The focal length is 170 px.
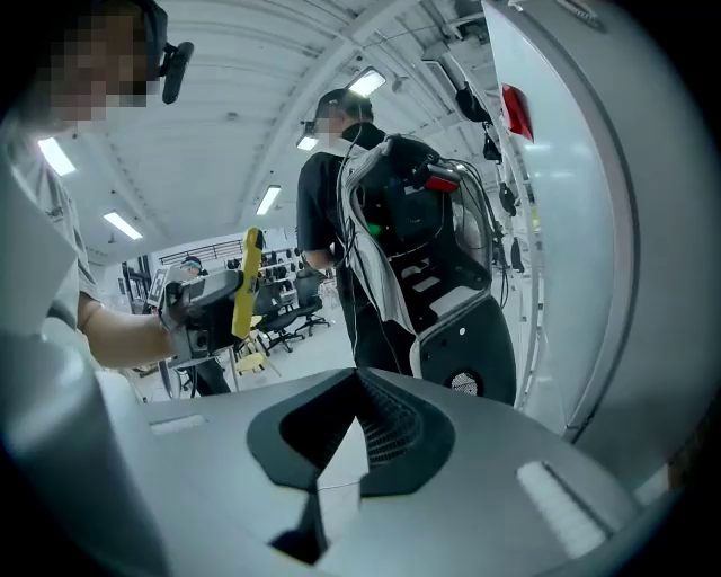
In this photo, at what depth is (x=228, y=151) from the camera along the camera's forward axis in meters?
1.509

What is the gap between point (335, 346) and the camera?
2268mm

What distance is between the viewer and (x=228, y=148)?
145.0cm

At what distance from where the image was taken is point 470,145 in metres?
2.438

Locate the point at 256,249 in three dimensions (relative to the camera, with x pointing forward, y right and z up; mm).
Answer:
(203, -137, 48)

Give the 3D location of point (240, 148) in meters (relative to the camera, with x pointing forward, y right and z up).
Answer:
(1.555, -1.526, 1.763)

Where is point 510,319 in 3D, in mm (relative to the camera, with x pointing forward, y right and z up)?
(1688, 1864, -414)

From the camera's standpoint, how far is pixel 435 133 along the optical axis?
2003mm

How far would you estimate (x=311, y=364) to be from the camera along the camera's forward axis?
1945 millimetres

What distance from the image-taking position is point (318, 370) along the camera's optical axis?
1803 mm

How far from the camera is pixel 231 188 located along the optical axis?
2.351 meters

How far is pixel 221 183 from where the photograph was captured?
2068 mm
